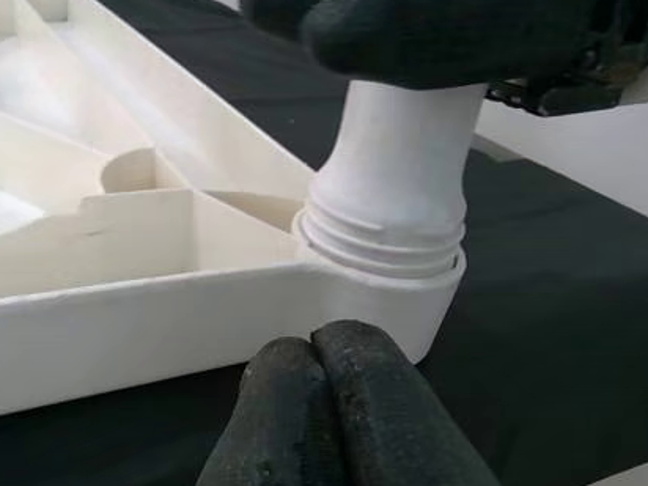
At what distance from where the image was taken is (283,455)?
0.204 feet

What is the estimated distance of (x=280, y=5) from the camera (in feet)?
0.54

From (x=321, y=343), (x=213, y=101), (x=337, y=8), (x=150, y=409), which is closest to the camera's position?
(x=321, y=343)

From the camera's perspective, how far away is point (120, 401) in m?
0.17

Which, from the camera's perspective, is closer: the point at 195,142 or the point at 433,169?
the point at 433,169

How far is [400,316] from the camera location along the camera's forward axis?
186 mm

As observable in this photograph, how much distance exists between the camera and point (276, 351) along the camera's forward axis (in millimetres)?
85

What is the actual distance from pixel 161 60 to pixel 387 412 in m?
0.30

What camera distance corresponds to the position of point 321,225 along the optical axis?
182mm

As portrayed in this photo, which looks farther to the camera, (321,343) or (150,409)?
(150,409)

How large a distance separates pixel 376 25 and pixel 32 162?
161mm

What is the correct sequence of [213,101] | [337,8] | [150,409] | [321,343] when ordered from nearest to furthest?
[321,343] → [337,8] → [150,409] → [213,101]

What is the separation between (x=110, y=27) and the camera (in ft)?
1.31

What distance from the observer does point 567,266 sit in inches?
11.96

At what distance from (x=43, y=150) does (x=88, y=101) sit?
0.07 meters

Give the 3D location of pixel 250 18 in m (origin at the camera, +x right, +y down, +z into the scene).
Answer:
(-0.019, -0.059, 0.171)

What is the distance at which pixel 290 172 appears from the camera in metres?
0.23

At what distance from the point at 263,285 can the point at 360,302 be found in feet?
0.10

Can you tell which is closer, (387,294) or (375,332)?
(375,332)

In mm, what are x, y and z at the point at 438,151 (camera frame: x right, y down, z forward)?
(29, -24, 171)

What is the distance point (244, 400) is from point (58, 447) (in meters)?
0.10

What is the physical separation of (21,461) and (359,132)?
0.12 meters

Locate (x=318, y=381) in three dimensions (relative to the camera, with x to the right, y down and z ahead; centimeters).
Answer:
(-0.1, 1.6, 7.5)
